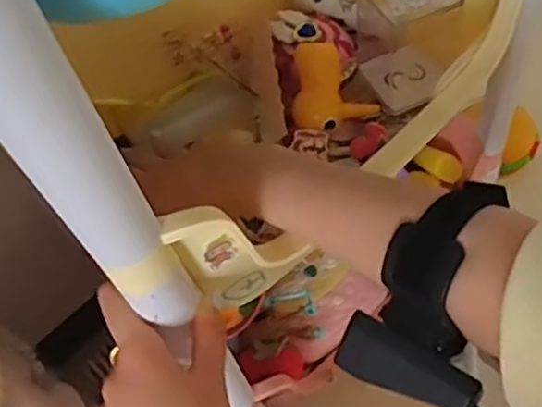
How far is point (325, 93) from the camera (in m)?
0.537
